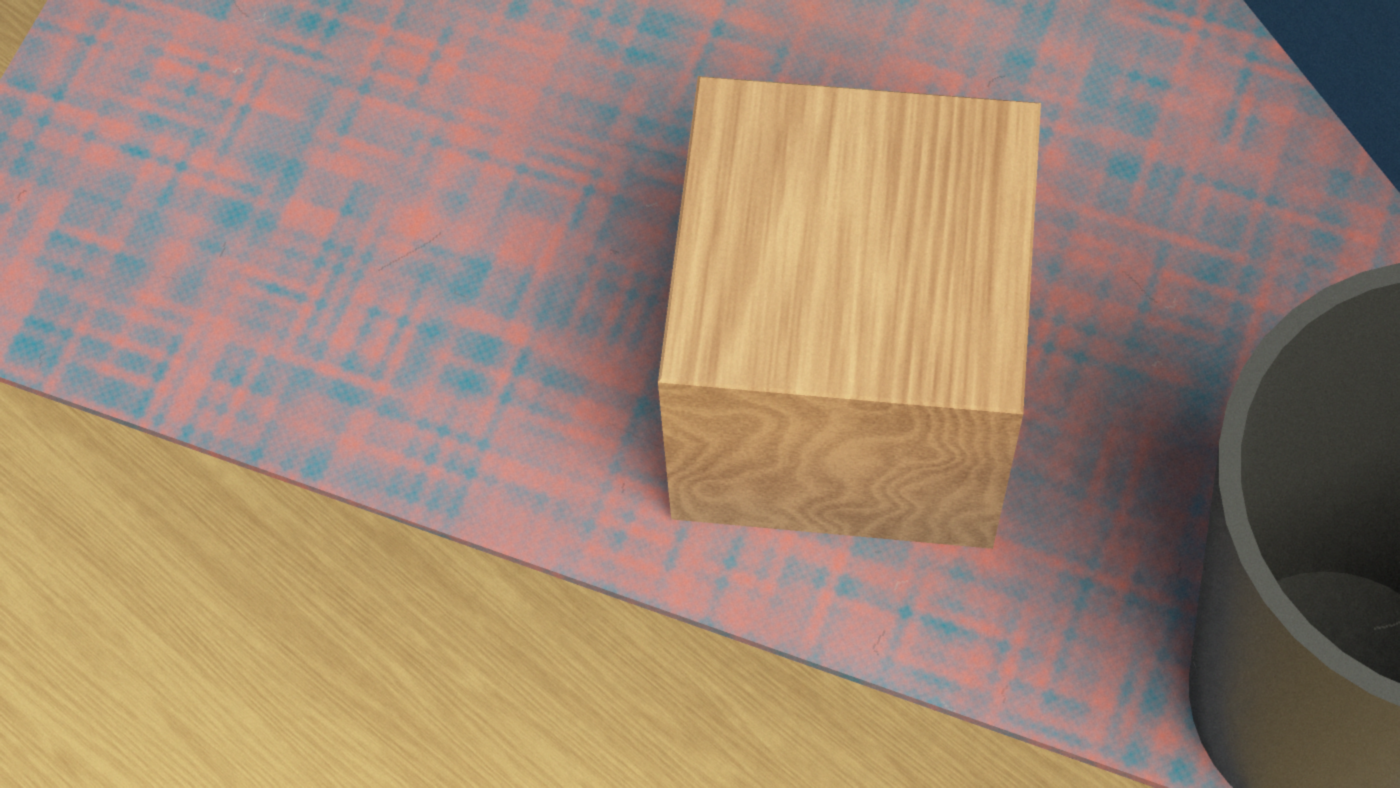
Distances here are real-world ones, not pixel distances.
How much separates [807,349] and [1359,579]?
111 millimetres

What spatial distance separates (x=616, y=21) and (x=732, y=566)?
118mm

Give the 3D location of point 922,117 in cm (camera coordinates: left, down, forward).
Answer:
(-3.7, -4.6, 39.3)

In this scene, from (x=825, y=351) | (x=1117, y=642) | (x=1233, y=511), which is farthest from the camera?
(x=1117, y=642)

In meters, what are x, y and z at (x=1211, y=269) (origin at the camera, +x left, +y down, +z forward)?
(-0.095, -0.023, 0.444)

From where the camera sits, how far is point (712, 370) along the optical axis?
0.374 meters

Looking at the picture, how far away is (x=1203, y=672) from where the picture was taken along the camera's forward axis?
0.380 m

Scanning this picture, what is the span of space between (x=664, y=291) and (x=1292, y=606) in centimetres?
16.0

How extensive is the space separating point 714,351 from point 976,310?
1.65 inches

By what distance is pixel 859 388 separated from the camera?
0.372m

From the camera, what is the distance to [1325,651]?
315mm

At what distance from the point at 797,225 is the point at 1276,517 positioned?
0.092m

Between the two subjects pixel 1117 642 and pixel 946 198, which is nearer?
pixel 946 198

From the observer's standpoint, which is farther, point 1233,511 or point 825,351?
point 825,351

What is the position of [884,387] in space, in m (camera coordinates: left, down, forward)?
(-0.029, -0.001, 0.372)

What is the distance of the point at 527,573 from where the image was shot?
1.199 metres

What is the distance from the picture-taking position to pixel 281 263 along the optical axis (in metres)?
0.449

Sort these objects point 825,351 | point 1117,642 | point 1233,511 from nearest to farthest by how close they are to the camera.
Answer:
point 1233,511 < point 825,351 < point 1117,642

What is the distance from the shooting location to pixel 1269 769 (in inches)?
14.74

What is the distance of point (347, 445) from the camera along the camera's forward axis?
0.433 metres

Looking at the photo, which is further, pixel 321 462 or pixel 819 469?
pixel 321 462

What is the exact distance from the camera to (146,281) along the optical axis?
449 mm

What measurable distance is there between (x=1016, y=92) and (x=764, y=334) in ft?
0.363
